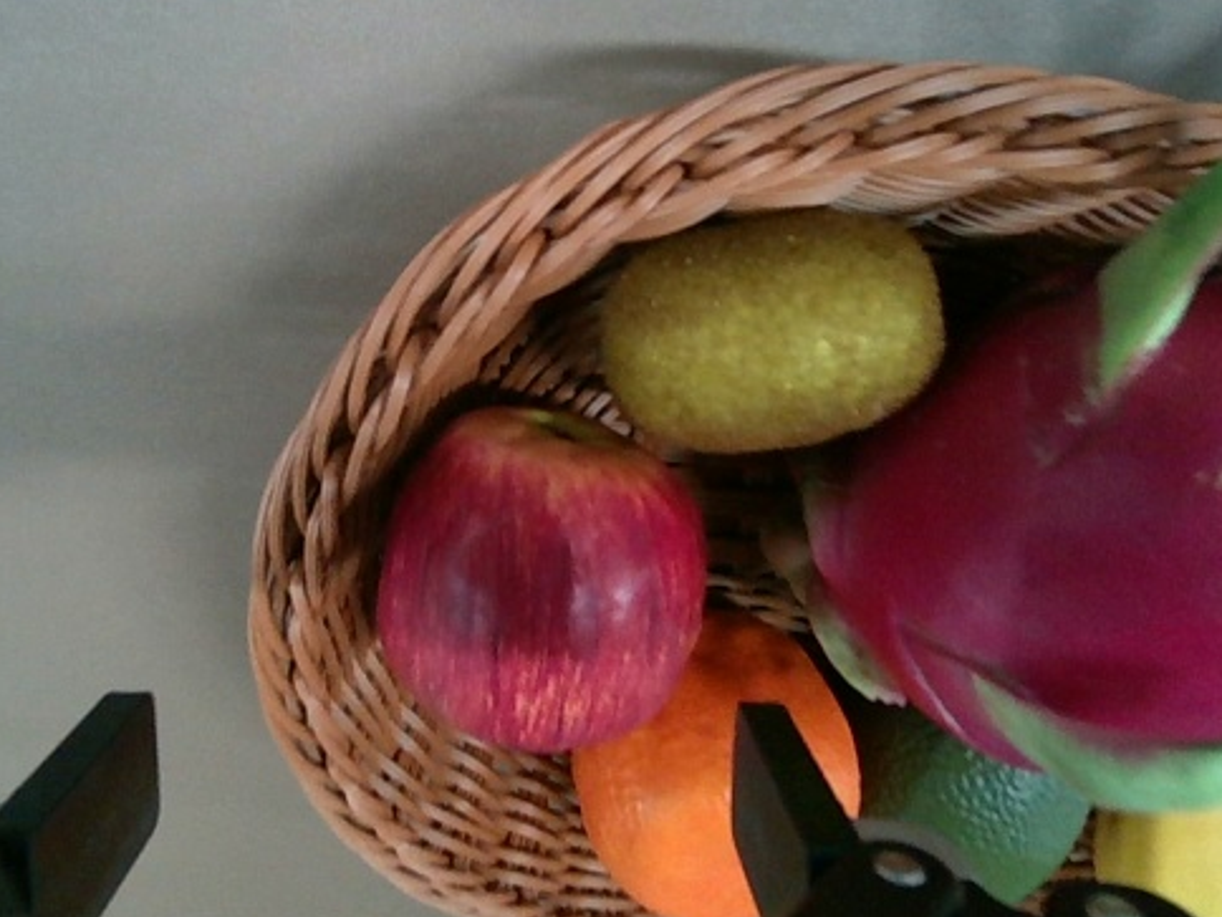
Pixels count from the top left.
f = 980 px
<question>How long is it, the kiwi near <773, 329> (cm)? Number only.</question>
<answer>7</answer>
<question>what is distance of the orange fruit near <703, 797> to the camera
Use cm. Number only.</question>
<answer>22</answer>
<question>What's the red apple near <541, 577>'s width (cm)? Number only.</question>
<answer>7</answer>
